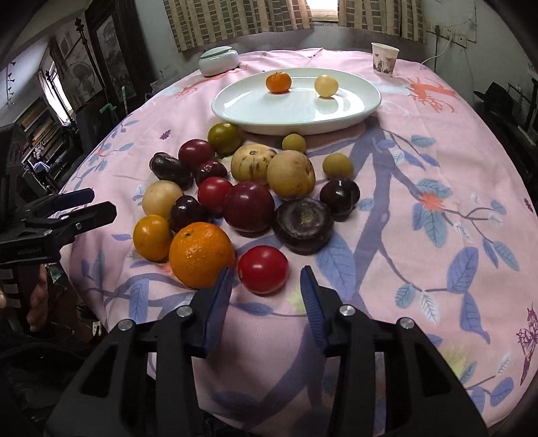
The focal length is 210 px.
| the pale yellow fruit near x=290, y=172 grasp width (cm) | 3.8 |
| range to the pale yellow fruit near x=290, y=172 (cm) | 15.1 |
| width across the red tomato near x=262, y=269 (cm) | 3.0 |
